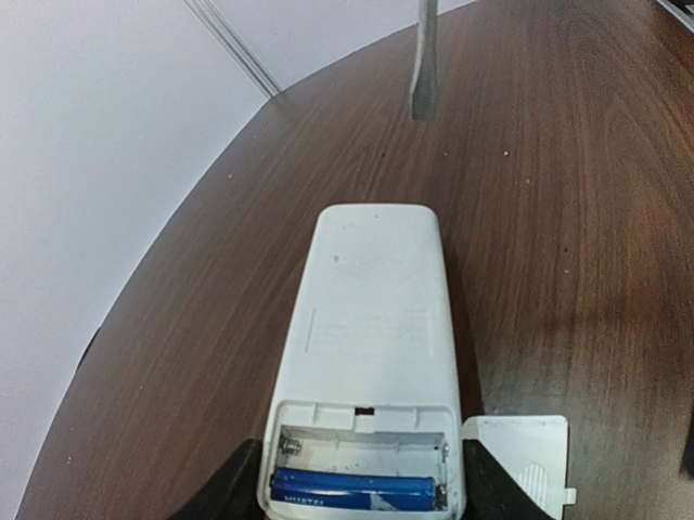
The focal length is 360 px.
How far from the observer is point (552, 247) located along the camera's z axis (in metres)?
0.133

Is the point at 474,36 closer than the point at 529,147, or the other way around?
the point at 529,147

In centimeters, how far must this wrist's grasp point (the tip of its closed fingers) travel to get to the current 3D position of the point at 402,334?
4.0

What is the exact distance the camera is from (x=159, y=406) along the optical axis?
0.743 ft

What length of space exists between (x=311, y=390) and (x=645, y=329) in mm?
108

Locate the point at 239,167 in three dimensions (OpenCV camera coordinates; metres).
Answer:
(-0.165, -0.147, 0.482)

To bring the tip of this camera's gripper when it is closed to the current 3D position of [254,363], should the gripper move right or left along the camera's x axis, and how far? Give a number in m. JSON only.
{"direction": "left", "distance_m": 0.058}

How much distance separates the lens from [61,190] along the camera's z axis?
0.453 m

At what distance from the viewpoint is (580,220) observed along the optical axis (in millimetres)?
131

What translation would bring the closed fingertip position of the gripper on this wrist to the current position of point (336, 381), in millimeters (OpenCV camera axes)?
(-7, -22, 6)

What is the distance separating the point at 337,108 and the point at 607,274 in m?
0.359

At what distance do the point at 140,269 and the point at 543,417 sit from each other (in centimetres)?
55.4

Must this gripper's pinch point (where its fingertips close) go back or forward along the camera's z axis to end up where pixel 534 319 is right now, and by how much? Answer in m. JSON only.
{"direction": "forward", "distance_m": 0.027}

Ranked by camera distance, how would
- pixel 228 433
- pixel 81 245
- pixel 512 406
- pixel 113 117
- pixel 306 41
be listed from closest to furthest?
pixel 512 406
pixel 228 433
pixel 81 245
pixel 113 117
pixel 306 41

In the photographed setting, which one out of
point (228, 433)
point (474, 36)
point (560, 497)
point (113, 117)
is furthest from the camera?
point (113, 117)

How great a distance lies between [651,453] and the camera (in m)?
0.071

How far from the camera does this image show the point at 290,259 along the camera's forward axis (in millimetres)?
240

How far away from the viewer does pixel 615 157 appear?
0.449ft

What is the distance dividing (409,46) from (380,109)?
0.189m

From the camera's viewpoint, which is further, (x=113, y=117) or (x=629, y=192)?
(x=113, y=117)

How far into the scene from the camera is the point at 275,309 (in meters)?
0.215

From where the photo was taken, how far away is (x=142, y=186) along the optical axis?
566 millimetres

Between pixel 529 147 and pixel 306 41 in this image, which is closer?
pixel 529 147

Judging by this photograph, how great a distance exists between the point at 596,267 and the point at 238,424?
18.1 cm

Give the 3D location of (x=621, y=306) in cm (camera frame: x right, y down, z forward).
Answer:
(9.1, 1.2, 10.2)

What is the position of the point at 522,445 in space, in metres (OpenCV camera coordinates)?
(0.050, 0.052, 0.093)

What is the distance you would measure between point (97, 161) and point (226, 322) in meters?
0.496
